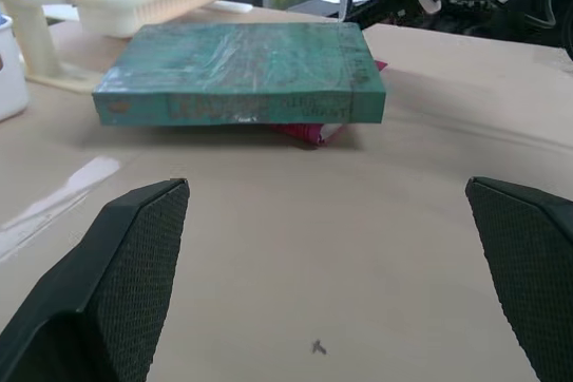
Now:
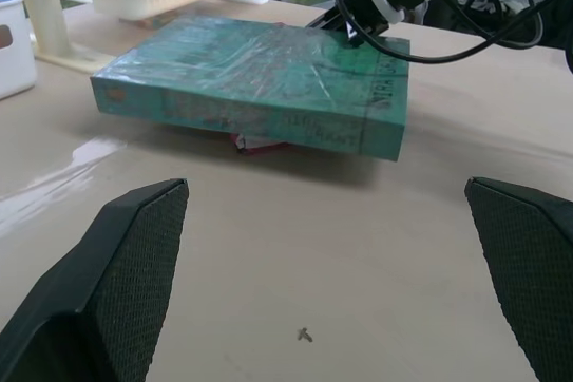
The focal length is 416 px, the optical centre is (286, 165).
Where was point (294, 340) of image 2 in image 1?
[307, 353]
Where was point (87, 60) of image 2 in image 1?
[76, 79]
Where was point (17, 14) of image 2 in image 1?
[6, 38]
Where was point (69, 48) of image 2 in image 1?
[58, 67]
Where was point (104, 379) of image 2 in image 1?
on the gripper
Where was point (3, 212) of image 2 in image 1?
[8, 241]
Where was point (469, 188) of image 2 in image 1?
on the gripper
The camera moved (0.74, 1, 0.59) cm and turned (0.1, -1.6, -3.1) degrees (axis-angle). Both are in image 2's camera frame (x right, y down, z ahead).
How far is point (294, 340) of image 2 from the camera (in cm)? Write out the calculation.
Same point in image 1: (307, 353)
Lens distortion: small
Corrected for the turn = (307, 353) rotated by (-0.1, 1.6, 3.1) degrees = (308, 355)
Shift in y = 355 − 340 = 15 px
Pixels from centre = 355 − 165 = 190 px
Depth = (focal length × move down − pixels from centre × move ahead) ÷ shift = (416 × 1 − 190 × 0.59) ÷ 15 = (416 − 112.1) ÷ 15 = 303.9 ÷ 15 = 20.3 cm
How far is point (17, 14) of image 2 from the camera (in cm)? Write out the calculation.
Same point in image 1: (6, 38)
Lens distortion: small
Corrected for the turn = (6, 38) rotated by (-0.1, 1.6, 3.1) degrees = (30, 27)
Shift in x = 30 − 17 = 13 px
Pixels from centre = 30 − 286 = -256 px
Depth = (focal length × move right − pixels from centre × move ahead) ÷ shift = (416 × 0.74 − (-256) × 0.59) ÷ 13 = (307.84 − (-151.04)) ÷ 13 = 458.88 ÷ 13 = 35.3 cm
